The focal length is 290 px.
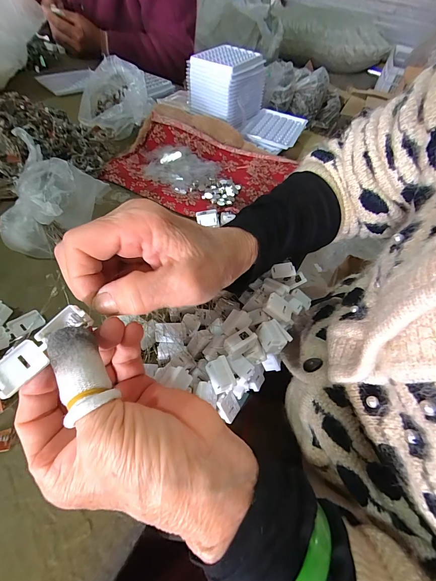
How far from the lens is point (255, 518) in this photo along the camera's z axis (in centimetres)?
14.0

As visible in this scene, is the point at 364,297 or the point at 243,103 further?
the point at 243,103

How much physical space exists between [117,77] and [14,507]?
622 millimetres

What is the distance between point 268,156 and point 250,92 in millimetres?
142

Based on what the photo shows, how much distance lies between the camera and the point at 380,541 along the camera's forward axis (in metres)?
0.19

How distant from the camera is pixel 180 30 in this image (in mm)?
780

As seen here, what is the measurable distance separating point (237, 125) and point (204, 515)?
0.59 m

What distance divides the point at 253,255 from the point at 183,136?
36.3 centimetres

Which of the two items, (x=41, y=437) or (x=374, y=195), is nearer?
(x=41, y=437)

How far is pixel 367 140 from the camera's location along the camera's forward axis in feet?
0.84

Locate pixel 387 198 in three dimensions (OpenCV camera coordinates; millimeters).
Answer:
(159, -86, 268)

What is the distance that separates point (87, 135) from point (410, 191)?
45.5cm

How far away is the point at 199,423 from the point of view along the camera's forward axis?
151 millimetres

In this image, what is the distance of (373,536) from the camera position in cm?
19.5

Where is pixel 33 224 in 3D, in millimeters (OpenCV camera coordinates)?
(-201, -72, 313)

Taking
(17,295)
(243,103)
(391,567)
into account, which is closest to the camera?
(391,567)

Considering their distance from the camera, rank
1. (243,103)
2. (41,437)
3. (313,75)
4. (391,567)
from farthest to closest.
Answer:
1. (313,75)
2. (243,103)
3. (391,567)
4. (41,437)

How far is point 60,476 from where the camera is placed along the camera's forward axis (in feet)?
0.46

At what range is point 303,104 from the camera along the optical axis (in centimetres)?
148.0

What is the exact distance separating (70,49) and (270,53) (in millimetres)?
1113

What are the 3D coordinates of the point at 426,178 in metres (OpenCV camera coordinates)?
(0.157, -0.084, 0.216)

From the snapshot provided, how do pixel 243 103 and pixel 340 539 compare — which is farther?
pixel 243 103

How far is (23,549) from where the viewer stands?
0.584 feet
